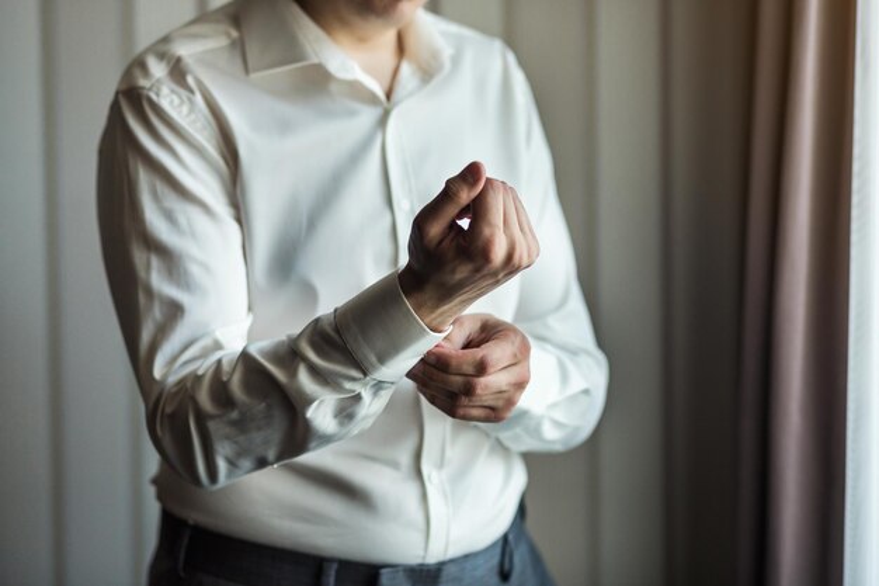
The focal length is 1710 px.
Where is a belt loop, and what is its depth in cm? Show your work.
Location: (183, 548)
Opposite edges: (180, 576), (186, 523)
Span in the image = √((186 - 180)² + (576 - 523)²) = 53 px
Physical span ≈ 5.6 cm
Depth = focal length · physical span / span in the image = 1710 · 5.6 / 53 = 180.7 cm
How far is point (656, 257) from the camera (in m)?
2.347
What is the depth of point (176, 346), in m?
1.652
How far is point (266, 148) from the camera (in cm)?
177.9
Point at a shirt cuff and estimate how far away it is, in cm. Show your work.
Location: (385, 330)
Opposite edges: (360, 294), (409, 368)
Span in the image = √((409 - 360)² + (368 - 294)²) = 89 px
Physical span ≈ 7.9 cm
Depth = focal length · physical span / span in the image = 1710 · 7.9 / 89 = 151.8 cm
